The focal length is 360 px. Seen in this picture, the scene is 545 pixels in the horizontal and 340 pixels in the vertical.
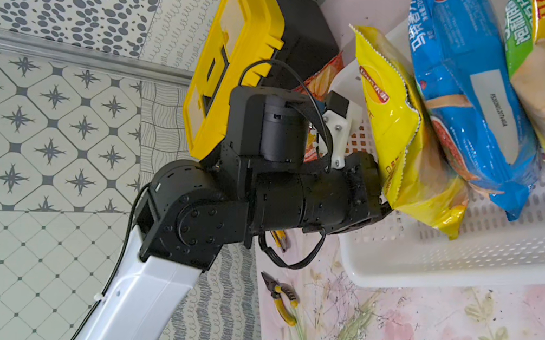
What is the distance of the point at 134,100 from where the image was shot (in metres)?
0.933

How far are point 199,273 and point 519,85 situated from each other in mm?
277

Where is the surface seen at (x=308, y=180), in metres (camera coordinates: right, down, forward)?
(0.037, 0.010, 0.350)

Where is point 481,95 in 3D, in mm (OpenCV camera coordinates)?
(140, -47, 229)

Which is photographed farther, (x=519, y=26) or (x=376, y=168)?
(x=376, y=168)

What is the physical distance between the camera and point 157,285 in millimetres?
310

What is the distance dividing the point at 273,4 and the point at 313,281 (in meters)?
0.461

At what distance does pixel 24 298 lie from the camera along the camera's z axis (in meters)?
0.723

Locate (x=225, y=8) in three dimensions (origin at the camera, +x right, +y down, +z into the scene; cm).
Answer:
(-7.9, -26.6, 66.8)

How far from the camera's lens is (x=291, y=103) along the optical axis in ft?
1.020

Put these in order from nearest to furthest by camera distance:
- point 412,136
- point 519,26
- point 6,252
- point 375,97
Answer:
point 519,26
point 412,136
point 375,97
point 6,252

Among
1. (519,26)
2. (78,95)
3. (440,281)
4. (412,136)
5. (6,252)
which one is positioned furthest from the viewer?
(78,95)

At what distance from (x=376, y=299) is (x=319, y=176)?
0.278m

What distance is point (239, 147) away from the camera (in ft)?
1.031

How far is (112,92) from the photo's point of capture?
0.913 metres

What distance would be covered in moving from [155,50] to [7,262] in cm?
50.1

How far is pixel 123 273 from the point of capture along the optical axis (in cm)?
31.7

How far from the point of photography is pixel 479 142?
0.710 ft

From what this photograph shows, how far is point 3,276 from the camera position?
71.8 cm

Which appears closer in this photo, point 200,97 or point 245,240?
point 245,240

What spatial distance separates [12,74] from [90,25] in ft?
0.605

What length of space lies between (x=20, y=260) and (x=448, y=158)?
2.551 ft

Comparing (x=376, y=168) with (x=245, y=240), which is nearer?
(x=245, y=240)
